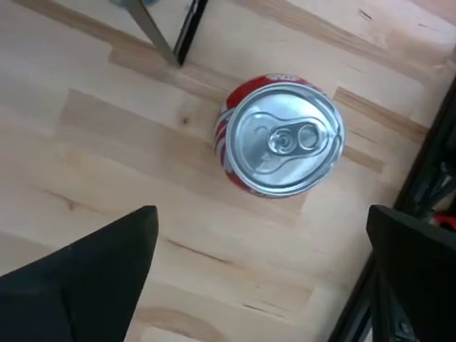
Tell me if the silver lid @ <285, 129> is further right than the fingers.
yes
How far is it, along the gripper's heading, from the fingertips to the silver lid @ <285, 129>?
around 0.043 metres
